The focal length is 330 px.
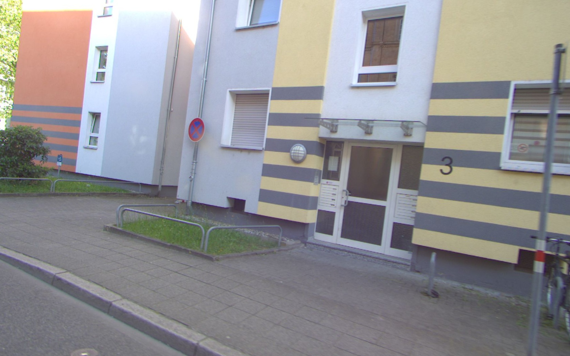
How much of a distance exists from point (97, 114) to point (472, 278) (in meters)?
15.5

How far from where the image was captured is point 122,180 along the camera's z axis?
44.8 ft

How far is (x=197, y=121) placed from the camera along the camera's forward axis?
8336 millimetres

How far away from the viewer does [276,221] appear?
747 centimetres

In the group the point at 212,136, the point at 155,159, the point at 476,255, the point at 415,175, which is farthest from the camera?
the point at 155,159

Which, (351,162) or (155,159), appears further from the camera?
(155,159)

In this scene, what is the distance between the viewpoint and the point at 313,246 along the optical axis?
6.93m

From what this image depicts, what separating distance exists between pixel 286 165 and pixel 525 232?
4.38 meters

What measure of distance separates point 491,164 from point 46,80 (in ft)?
61.2

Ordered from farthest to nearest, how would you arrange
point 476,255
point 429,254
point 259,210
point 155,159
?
1. point 155,159
2. point 259,210
3. point 429,254
4. point 476,255

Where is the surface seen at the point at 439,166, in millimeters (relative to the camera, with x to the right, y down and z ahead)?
(2675, -193, 5786)

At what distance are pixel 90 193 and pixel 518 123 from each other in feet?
39.3

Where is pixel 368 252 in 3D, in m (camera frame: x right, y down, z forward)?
(1.69, 1.44, 6.68)

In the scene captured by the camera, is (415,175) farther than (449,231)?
Yes

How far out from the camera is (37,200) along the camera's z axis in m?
9.36

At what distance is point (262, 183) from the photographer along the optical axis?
754 cm

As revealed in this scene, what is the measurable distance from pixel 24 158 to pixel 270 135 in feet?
27.7

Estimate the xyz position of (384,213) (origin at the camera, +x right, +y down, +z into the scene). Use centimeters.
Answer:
(198, 67, 661)

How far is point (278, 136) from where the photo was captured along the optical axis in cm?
739

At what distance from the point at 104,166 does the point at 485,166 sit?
13961 mm

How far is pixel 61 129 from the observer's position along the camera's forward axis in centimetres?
1538

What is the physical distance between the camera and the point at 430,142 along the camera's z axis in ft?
19.3

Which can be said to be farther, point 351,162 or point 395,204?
point 351,162
